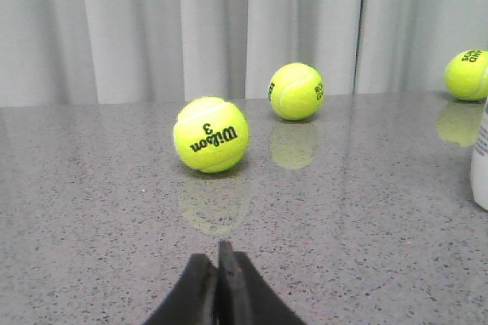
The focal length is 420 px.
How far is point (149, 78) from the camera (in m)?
0.669
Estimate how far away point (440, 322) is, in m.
0.211
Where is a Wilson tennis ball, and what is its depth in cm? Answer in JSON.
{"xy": [210, 128], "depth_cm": 36.5}
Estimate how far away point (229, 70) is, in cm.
65.1
